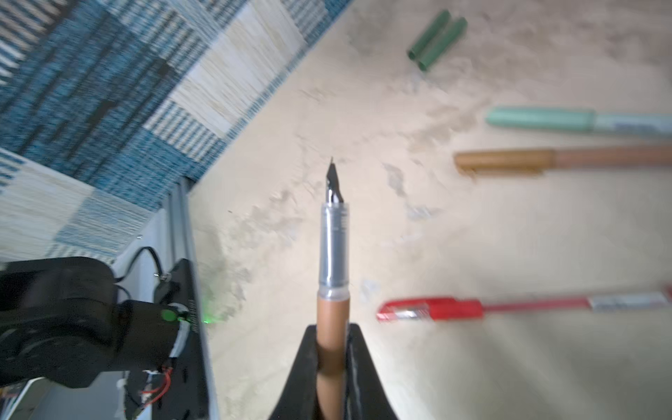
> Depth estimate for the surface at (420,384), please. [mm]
The surface at (420,384) has a depth from the camera of 146 mm.
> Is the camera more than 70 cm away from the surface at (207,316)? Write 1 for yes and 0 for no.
0
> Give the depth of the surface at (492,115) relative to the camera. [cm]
The distance between the lens and the surface at (492,115) is 18.2 cm.
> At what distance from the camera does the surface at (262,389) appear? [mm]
Relative to the camera, the surface at (262,389) sits at a depth of 202 mm.
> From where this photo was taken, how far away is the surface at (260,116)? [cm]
The estimated depth of the surface at (260,116) from the camera is 42.1 cm.
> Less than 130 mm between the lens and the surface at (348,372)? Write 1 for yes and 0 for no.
1
